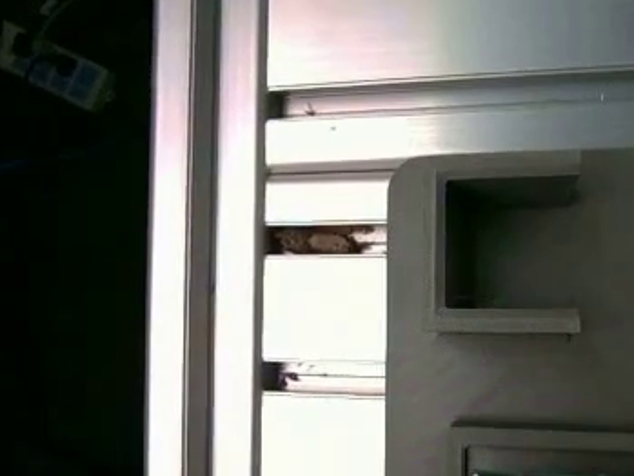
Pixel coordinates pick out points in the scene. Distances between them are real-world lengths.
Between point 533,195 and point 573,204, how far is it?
roughly 1.9 centimeters
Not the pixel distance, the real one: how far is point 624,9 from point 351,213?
roughly 9.1 centimeters
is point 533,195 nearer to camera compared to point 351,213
yes
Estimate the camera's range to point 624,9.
roughly 19.3 centimeters
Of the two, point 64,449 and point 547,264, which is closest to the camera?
point 547,264
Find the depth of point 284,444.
roughly 20.5 centimeters
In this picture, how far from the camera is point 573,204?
roughly 18.5 centimeters
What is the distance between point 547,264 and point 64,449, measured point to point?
roughly 107.5 centimeters
